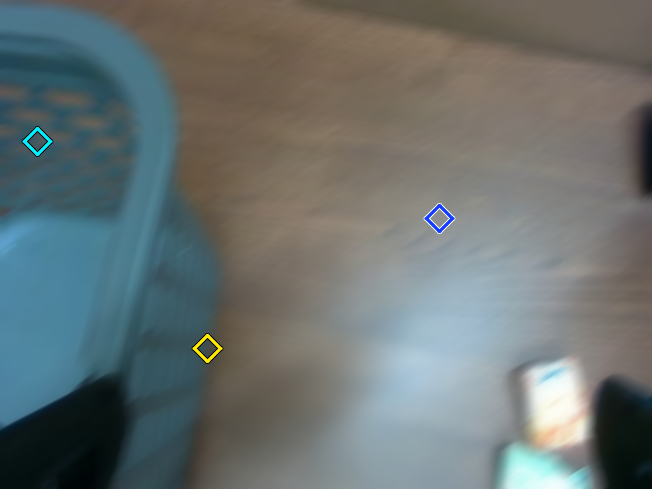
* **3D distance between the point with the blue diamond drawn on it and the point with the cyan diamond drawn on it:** 35.9cm
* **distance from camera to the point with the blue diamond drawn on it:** 47.2cm
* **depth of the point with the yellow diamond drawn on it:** 42.3cm
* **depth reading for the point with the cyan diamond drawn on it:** 30.3cm
